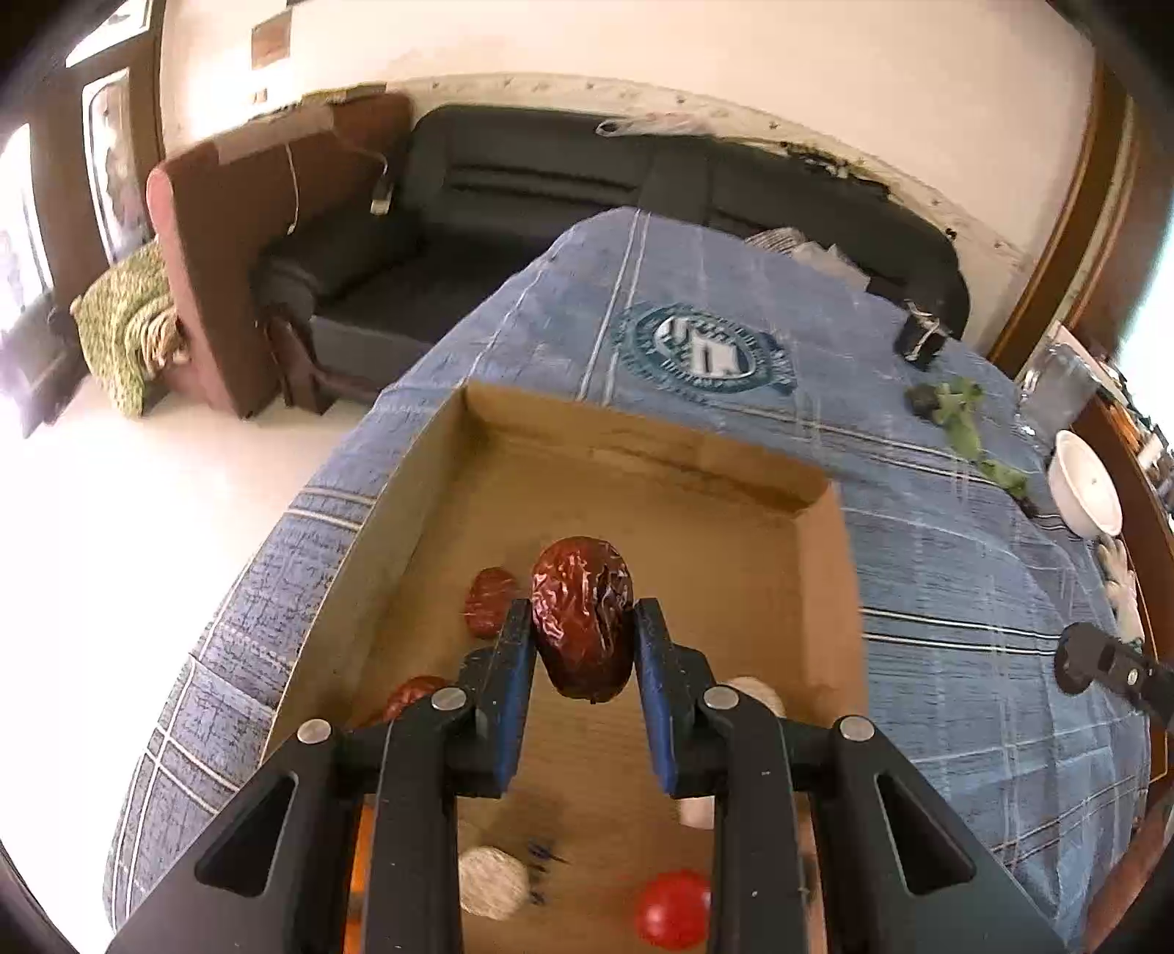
**Which sits in front relative to the camera, the round printed emblem or the wrinkled red date?**
wrinkled red date

**Measured side to side, is the wrinkled red date larger than 1 centimeter?**
Yes

**Can you see whether the dark sofa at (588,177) or the cardboard tray is farther from the camera?**
dark sofa

**the depth at the blue plaid cloth? [cm] No need to be exact. Just the number.**
22

